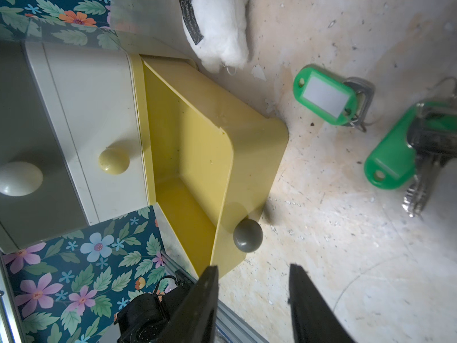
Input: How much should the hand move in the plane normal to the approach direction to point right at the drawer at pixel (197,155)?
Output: Left: 7.7 centimetres, then down: 2.4 centimetres.
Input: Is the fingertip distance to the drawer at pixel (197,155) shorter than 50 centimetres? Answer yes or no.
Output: Yes.
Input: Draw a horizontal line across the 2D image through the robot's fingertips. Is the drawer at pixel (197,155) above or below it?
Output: Above.
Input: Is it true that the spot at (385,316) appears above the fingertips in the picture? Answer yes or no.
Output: No.
